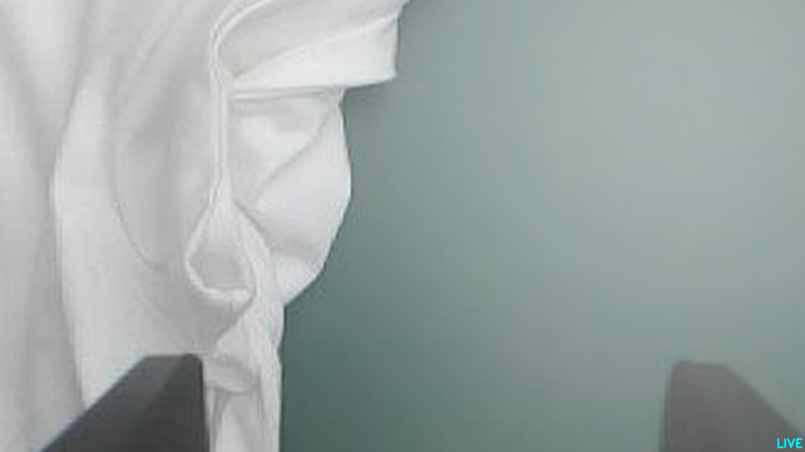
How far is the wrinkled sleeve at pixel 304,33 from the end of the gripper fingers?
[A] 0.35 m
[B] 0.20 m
[B] 0.20 m
